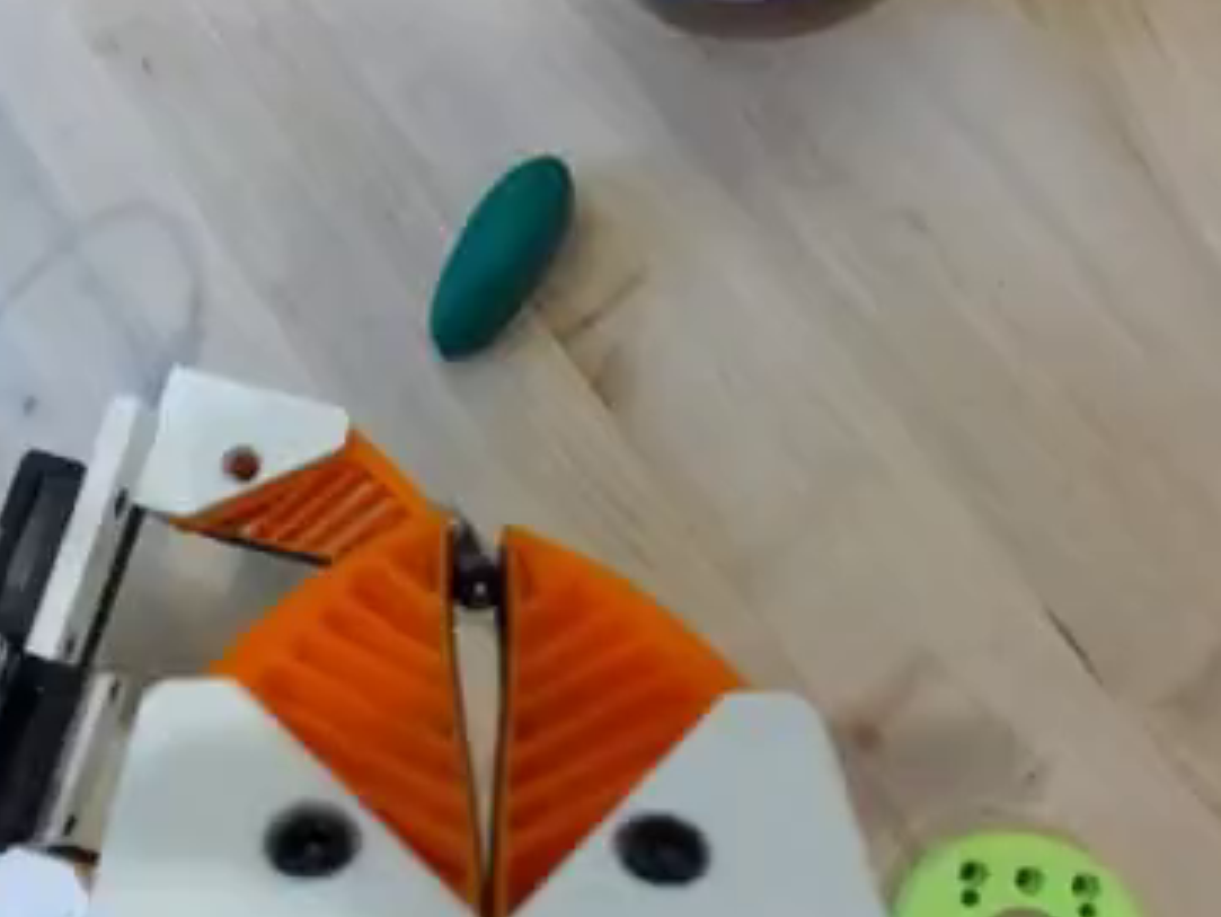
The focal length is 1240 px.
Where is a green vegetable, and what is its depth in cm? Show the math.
Position in the image: (512, 238)
Endpoints: (443, 352), (558, 160)
Span in pixels = √((558 - 443)² + (352 - 160)²) = 224 px
Actual span ≈ 9.0 cm
Distance from the camera = focal length · actual span / span in pixels = 1240 · 9.0 / 224 = 49.8 cm
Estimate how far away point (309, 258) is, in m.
0.536
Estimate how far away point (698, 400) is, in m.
0.506
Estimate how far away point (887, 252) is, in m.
0.505
